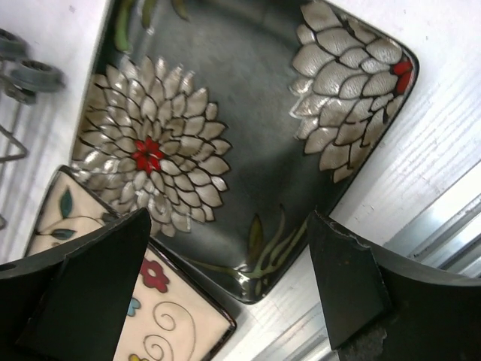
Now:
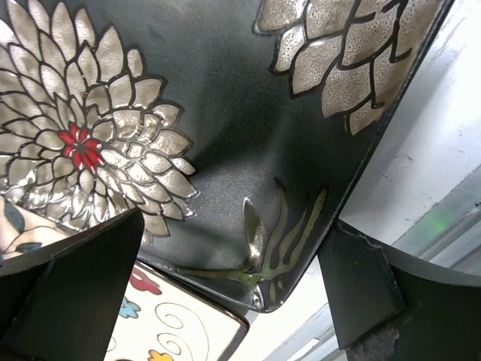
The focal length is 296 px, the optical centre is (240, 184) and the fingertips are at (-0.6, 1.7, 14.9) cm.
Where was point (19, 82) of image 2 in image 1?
[125, 102]
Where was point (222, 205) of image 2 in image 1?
[237, 216]
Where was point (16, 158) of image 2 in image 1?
[96, 150]
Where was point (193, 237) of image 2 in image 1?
[208, 237]
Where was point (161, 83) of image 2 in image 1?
[224, 127]
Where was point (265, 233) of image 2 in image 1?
[263, 242]
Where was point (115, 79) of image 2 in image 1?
[193, 117]
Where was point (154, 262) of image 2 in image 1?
[173, 254]
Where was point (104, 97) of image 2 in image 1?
[181, 126]
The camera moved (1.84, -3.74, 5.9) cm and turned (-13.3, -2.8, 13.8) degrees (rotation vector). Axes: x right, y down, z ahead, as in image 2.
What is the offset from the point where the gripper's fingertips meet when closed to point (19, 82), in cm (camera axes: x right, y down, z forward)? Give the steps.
Match in image 1: (125, 102)
Lens distortion: small
Corrected for the turn = (125, 102) rotated by (13.3, 2.8, -13.8) degrees = (107, 56)
Disparity in x = 107 − 19 = 88 px
Pixels from centre = 107 − 240 = -133 px
Depth = (focal length × move right − pixels from centre × move ahead) ÷ disparity = (296 × 1.84 − (-133) × 5.9) ÷ 88 = (544.64 − (-784.7)) ÷ 88 = 1329.34 ÷ 88 = 15.1 cm
Right of the camera ≈ -11.5 cm
Down from the camera ≈ -5.3 cm
Offset = (right, down, depth) − fingertips = (-11.5, -5.3, 15.1) − (-0.6, 1.7, 14.9) = (-10.9, -7.0, 0.2) cm
Would the fingertips close on that exact spot? no
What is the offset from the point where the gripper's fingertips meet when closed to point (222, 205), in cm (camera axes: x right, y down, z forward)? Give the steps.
Match in image 1: (237, 216)
Lens distortion: small
Corrected for the turn = (237, 216) rotated by (13.3, 2.8, -13.8) degrees = (251, 146)
Disparity in y = 146 − 205 = -59 px
Pixels from centre = 146 − 184 = -38 px
Depth = (focal length × move down − pixels from centre × move ahead) ÷ disparity = (296 × (-3.74) − (-38) × 5.9) ÷ (-59) = (-1107.04 − (-224.2)) ÷ (-59) = -882.84 ÷ (-59) = 15.0 cm
Right of the camera = (x − centre x) × depth ÷ focal length = (222 − 240) × 15.0 ÷ 296 = -0.9 cm
Down from the camera = (y − centre y) × depth ÷ focal length = (205 − 184) × 15.0 ÷ 296 = 1.1 cm
Offset = (right, down, depth) − fingertips = (-0.9, 1.1, 15.0) − (-0.6, 1.7, 14.9) = (-0.3, -0.6, 0.1) cm
Would the fingertips close on that exact spot? maybe
